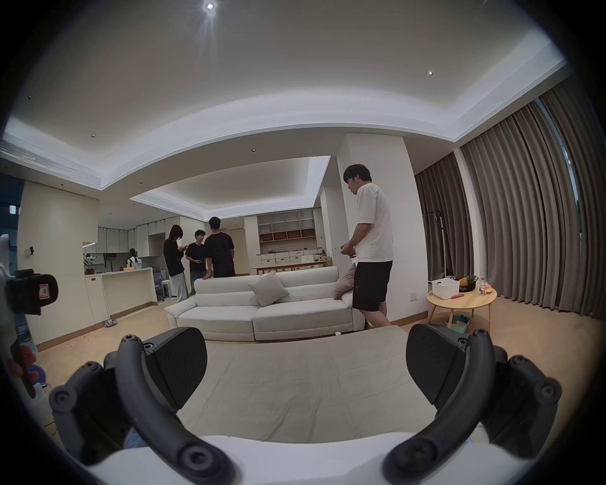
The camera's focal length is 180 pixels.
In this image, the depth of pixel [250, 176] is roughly 3.61 meters.
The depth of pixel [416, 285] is 1.83 meters.
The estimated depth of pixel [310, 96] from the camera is 1.61 meters.
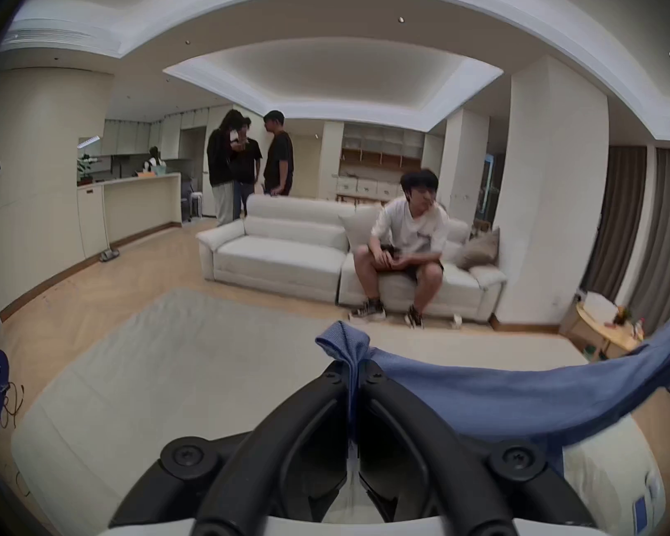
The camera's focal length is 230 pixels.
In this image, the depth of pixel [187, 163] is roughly 4.50 meters.
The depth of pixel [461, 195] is 3.10 meters.
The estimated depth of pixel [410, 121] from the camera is 4.33 meters.
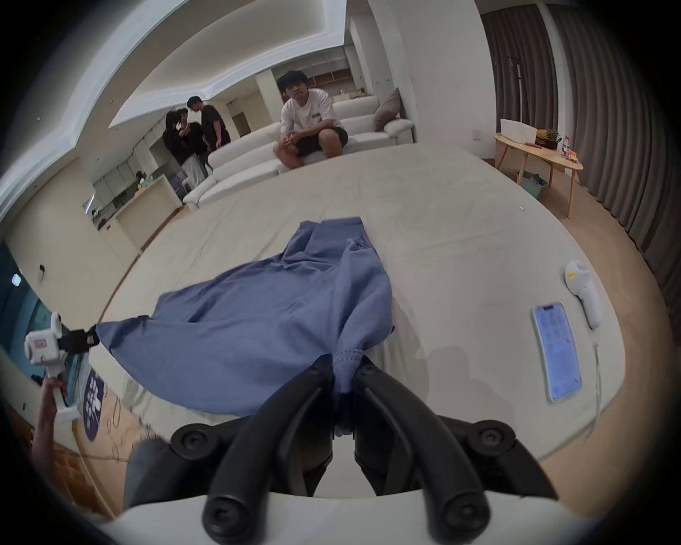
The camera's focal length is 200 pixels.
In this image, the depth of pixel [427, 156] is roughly 0.67 meters.
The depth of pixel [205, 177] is 2.25 meters.
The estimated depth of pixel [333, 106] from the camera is 1.77 meters.
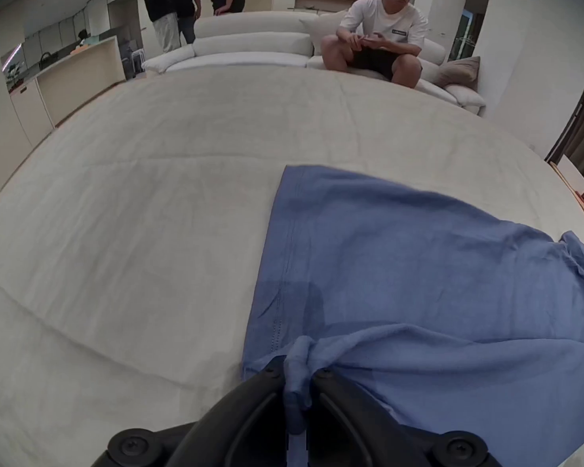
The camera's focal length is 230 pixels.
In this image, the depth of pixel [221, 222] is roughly 0.17 meters.
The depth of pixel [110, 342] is 0.11 meters.
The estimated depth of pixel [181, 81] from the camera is 0.48 meters.
